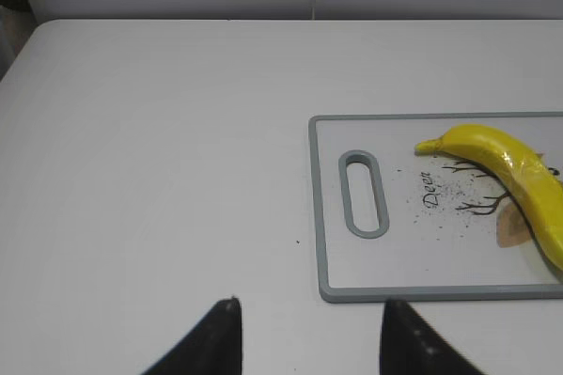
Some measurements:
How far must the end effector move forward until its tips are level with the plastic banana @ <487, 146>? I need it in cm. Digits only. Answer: 33.4
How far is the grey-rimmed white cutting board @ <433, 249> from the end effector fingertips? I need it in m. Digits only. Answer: 0.297
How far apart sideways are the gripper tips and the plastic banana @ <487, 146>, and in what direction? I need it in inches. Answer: right 6.7
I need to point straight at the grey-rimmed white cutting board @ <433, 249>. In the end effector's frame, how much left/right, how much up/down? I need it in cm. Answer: right 10.8 and down 9.6
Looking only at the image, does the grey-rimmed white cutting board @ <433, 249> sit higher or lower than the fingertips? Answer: higher
